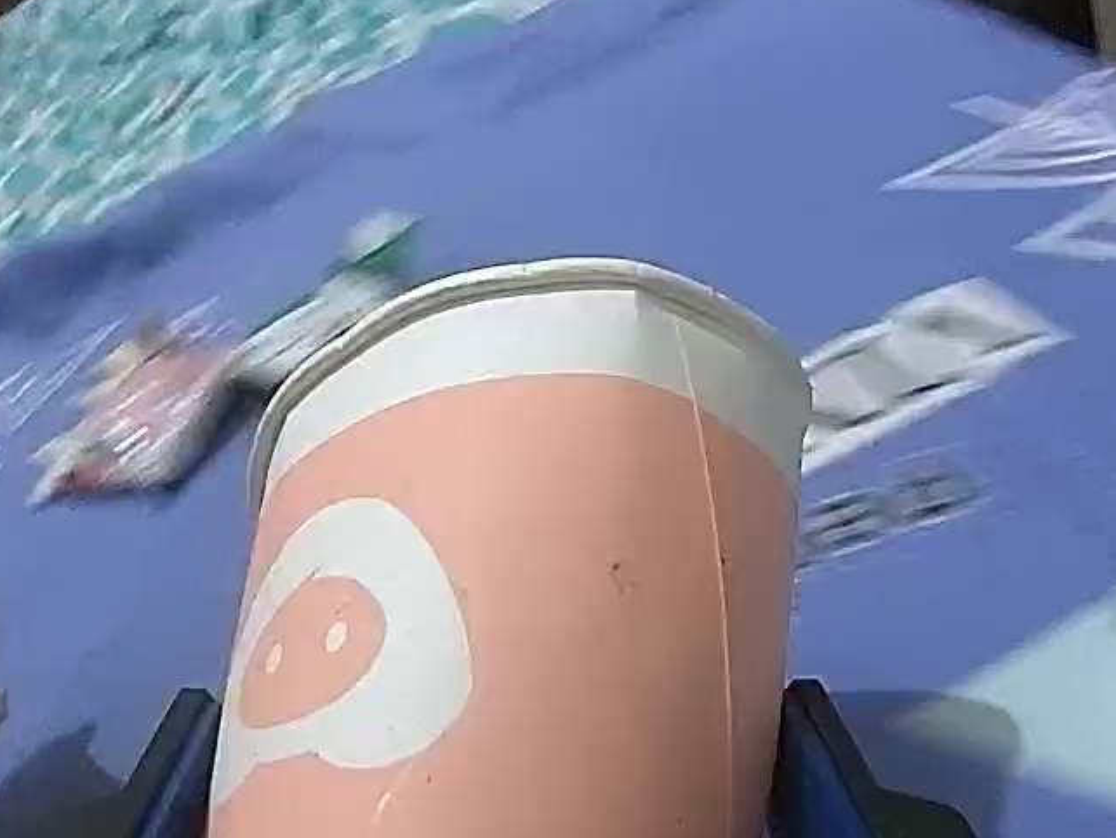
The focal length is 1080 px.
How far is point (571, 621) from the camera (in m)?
0.096
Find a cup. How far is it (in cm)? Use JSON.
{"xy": [496, 659], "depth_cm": 9.4}
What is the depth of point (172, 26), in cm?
158.1
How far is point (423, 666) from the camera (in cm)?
9.4
